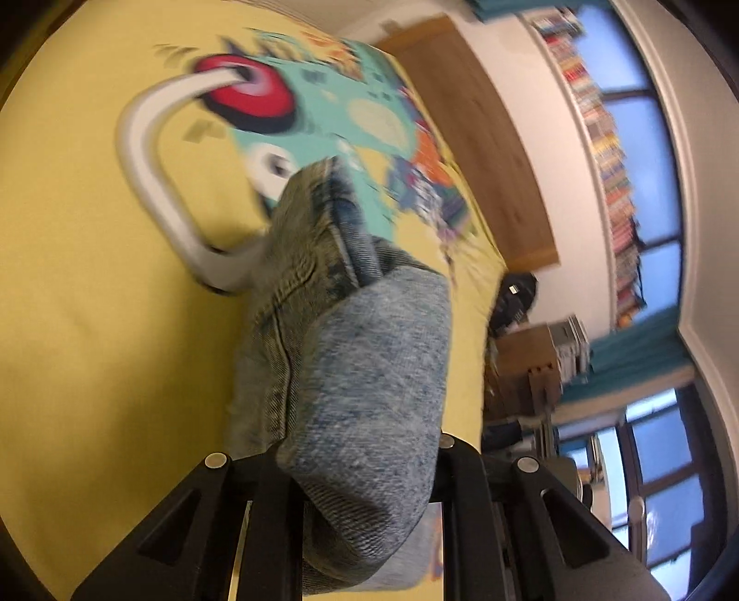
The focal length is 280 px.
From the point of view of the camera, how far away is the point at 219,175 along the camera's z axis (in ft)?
0.78

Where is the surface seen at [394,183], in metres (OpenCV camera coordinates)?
(0.059, -0.325, 0.680)

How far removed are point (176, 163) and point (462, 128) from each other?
1422 millimetres

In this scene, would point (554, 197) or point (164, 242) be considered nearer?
point (164, 242)

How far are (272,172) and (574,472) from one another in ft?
4.57

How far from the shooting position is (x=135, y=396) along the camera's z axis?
13.5cm

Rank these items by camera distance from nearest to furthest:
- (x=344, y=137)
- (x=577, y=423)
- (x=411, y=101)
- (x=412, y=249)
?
(x=344, y=137)
(x=412, y=249)
(x=411, y=101)
(x=577, y=423)

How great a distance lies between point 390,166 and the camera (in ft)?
2.28

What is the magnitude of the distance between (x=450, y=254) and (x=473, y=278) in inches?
10.78

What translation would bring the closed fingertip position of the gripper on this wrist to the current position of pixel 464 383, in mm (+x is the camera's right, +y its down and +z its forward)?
(270, 177, 638)

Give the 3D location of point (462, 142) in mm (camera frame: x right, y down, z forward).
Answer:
(468, -861, 1227)

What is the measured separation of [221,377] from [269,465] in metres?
0.16

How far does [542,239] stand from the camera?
1.40m

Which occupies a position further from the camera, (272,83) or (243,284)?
(272,83)

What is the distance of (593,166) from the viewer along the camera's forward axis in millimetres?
1075

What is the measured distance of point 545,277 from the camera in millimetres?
1570

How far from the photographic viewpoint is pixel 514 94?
1018mm

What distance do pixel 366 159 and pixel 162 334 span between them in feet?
1.82

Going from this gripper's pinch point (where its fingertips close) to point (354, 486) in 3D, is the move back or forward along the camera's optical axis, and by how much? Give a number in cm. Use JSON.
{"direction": "back", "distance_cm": 7.9}

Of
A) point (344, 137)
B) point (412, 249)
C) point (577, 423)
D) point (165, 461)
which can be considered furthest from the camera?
point (577, 423)

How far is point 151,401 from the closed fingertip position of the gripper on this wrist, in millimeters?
155

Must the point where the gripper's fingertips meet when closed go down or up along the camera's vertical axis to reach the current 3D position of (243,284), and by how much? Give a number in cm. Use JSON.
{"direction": "up", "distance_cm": 5.8}

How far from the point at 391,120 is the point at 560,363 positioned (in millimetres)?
1723

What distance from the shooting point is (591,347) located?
163.3 centimetres

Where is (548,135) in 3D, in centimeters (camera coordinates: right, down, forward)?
(94.9, -93.4, 108.7)

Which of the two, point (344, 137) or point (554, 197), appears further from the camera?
point (554, 197)

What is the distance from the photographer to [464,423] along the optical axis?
2.272 feet
